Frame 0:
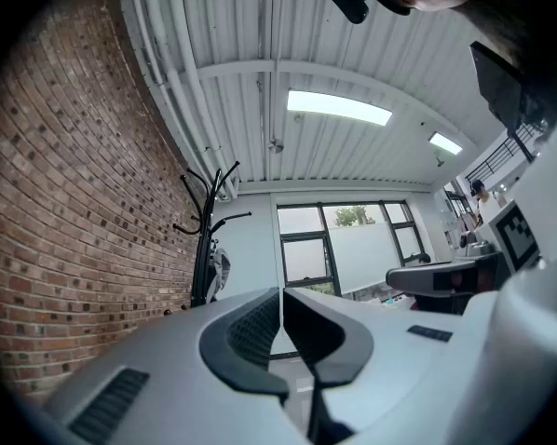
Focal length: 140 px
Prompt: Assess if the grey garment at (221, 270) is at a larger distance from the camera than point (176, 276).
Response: No

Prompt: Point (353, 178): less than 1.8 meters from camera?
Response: No

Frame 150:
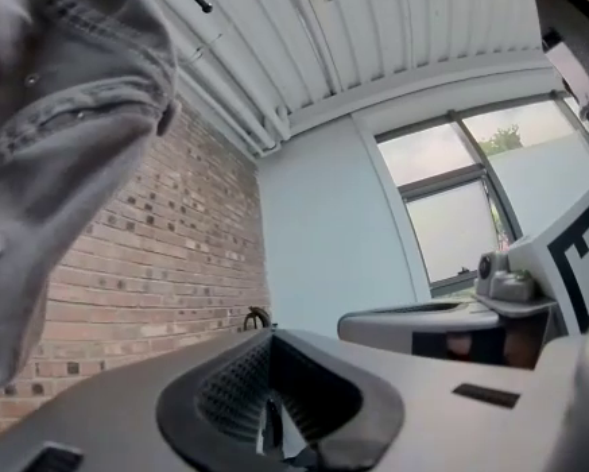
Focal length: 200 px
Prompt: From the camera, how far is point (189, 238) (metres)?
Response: Approximately 0.95 meters

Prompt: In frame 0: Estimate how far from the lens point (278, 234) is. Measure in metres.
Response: Approximately 2.28 meters

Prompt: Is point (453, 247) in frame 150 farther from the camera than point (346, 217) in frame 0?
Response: No

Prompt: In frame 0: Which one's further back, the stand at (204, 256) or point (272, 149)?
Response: Point (272, 149)

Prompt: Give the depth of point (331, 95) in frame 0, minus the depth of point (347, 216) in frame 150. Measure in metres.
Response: -0.59 meters

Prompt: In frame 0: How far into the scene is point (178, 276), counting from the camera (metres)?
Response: Approximately 1.21 meters

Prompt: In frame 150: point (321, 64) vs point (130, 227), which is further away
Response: Point (321, 64)

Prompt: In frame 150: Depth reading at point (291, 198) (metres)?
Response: Approximately 1.76 meters

